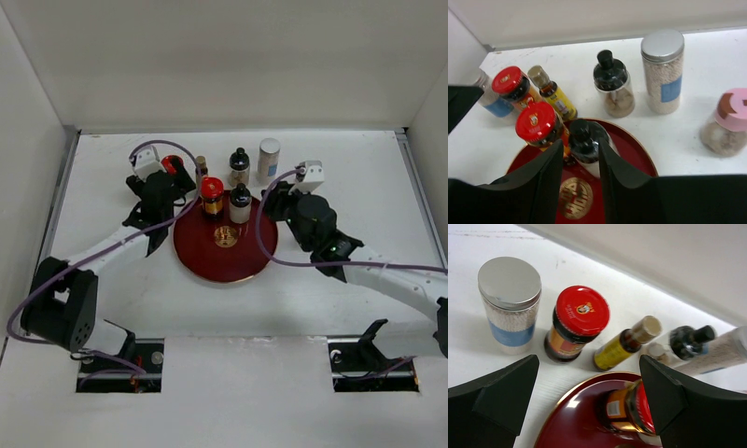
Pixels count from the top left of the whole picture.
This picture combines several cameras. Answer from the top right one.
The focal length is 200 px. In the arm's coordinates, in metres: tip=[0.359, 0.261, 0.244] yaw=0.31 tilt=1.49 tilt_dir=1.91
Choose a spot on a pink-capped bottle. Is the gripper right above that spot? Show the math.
Pink-capped bottle: at (728, 122)
Going straight down, the gripper lands at: (629, 202)
Offset right in the picture ≈ 0.148 m
Offset up in the picture ≈ 0.064 m
Picture right, in the arm's axes = (cos(yaw), sin(yaw)) = (cos(0.31), sin(0.31)) = (0.952, 0.305)
Picture up, in the arm's axes = (-sin(yaw), cos(yaw)) = (-0.305, 0.952)
Move = offset right × picture right + offset up × picture up = 0.148 × (0.952, 0.305) + 0.064 × (-0.305, 0.952) = (0.121, 0.106) m
Target = tip + move = (0.359, 0.261) + (0.121, 0.106) = (0.480, 0.367) m
Distance to move = √(0.121² + 0.106²) = 0.161 m
Lined up (within 0.02 m)? 0.161 ≥ 0.02, so no
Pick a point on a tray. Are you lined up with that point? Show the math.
Tray: at (629, 146)
Going straight down, the gripper lands at: (629, 202)
Offset right in the picture ≈ 0.012 m
Offset up in the picture ≈ 0.095 m
Picture right, in the arm's axes = (cos(yaw), sin(yaw)) = (cos(0.31), sin(0.31)) = (0.952, 0.305)
Picture up, in the arm's axes = (-sin(yaw), cos(yaw)) = (-0.305, 0.952)
Move = offset right × picture right + offset up × picture up = 0.012 × (0.952, 0.305) + 0.095 × (-0.305, 0.952) = (-0.018, 0.094) m
Target = tip + move = (0.359, 0.261) + (-0.018, 0.094) = (0.341, 0.355) m
Distance to move = √((-0.018)² + 0.094²) = 0.096 m
Lined up (within 0.02 m)? 0.096 ≥ 0.02, so no
